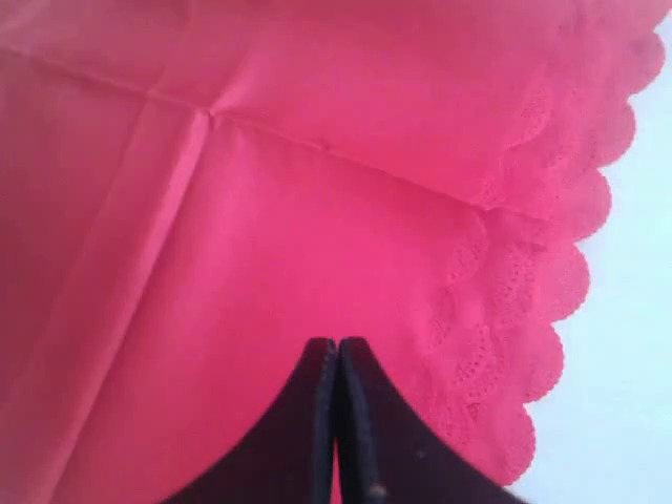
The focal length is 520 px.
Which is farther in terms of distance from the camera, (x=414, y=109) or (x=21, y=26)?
(x=21, y=26)

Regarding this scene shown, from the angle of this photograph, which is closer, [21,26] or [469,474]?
[469,474]

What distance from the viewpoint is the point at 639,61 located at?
22.7cm

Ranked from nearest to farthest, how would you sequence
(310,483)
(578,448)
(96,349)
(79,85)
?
(310,483) → (578,448) → (96,349) → (79,85)

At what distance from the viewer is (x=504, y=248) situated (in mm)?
237

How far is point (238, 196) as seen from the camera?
28.4 cm

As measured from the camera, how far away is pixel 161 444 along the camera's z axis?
0.28 m

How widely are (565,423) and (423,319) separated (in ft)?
0.23

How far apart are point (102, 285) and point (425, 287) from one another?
0.611 ft

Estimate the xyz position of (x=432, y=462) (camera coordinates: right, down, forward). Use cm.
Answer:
(1.3, 3.1, 7.0)

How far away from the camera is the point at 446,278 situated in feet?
0.79

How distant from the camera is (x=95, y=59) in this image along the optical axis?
0.33 m

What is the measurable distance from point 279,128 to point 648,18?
7.03 inches

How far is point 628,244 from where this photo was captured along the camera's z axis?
0.22 metres

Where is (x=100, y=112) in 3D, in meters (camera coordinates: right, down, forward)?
(-0.146, -0.074, 0.326)

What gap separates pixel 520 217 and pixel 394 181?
0.06 meters

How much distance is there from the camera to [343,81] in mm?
274
